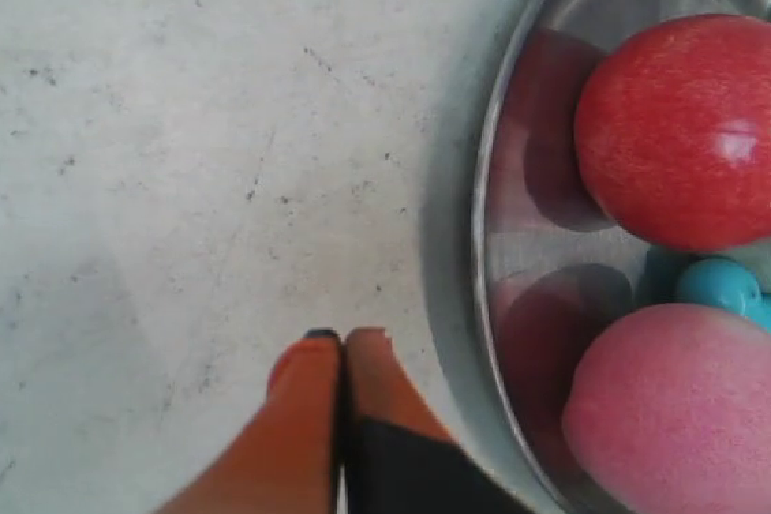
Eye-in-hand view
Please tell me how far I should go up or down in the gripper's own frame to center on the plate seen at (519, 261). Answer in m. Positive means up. -0.035
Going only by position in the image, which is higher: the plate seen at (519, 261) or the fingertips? the plate seen at (519, 261)
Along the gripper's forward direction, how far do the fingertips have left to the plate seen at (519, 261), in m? 0.121
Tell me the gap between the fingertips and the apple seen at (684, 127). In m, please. 0.149
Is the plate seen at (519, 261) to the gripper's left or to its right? right
